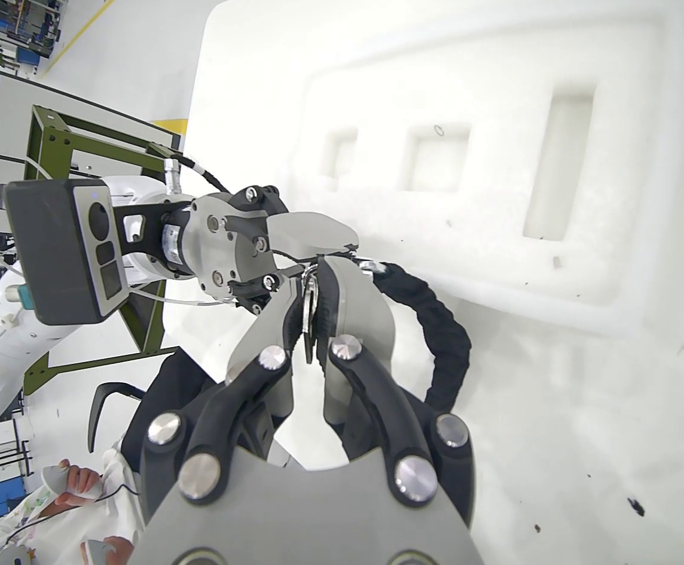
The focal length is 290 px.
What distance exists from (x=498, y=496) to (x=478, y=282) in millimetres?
187

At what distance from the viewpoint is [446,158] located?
8.97 inches

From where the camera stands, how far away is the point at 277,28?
33.2cm

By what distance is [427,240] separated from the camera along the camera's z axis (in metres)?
0.231

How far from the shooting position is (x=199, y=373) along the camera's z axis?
660 millimetres

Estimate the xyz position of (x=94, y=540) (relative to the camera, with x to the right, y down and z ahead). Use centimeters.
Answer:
(-53.1, 56.2, 52.1)

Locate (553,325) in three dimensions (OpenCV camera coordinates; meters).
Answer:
(0.156, 0.032, 0.215)

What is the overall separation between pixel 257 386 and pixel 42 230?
11.8 centimetres

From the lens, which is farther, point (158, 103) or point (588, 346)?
point (158, 103)

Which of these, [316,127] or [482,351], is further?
[316,127]

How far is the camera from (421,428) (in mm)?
74

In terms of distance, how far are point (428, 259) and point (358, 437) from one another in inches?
6.87

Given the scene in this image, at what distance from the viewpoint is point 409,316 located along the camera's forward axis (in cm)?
27.5

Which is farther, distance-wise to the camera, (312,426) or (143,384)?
(143,384)

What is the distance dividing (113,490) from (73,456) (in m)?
3.888

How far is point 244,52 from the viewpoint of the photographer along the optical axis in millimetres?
366

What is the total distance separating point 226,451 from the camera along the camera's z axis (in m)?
0.061
